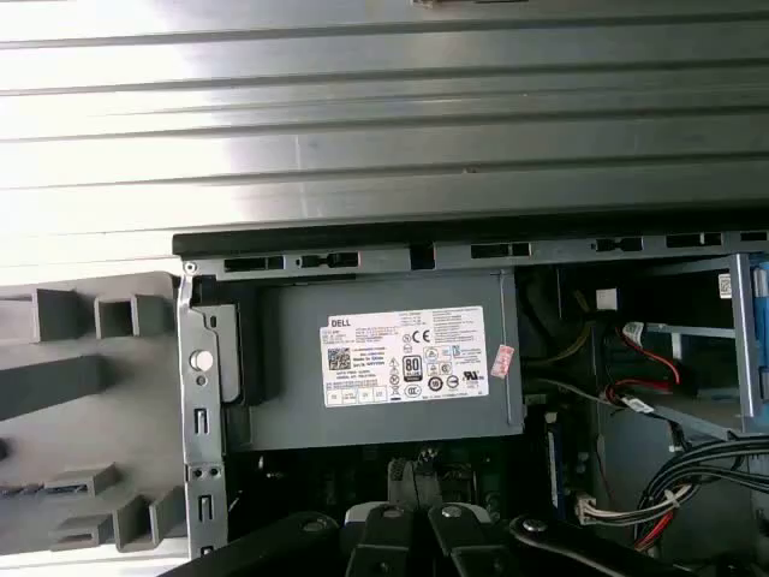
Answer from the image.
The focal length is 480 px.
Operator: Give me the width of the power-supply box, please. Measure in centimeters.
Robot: Best guess: 7.8 cm.
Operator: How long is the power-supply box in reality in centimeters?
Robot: Probably 12.4 cm.
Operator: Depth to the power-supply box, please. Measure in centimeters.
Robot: I'd estimate 22.4 cm.
